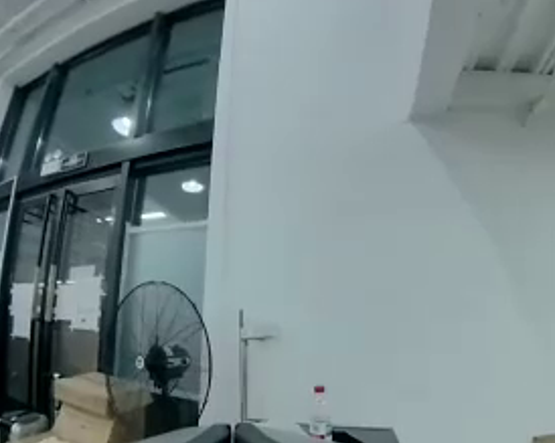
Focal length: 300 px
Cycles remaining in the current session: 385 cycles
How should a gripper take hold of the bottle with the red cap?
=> Gently around the middle, kept upright.
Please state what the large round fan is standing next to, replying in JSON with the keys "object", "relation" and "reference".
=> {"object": "fan", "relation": "next to", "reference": "cardboard box"}
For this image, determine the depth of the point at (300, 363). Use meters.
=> 1.43 m
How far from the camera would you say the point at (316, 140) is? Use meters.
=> 1.82 m
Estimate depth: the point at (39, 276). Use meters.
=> 2.52 m
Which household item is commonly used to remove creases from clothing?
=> A clothes iron.
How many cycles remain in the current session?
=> There are 385 cycles remaining in the current session.
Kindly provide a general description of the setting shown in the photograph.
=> The photograph shows an indoor space with a plain white wall and tall, dark-framed glass doors and windows on the left. Lights are visible in the glass, and several everyday items stand along the lower part of the view.
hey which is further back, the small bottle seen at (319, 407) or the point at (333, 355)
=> The point at (333, 355)
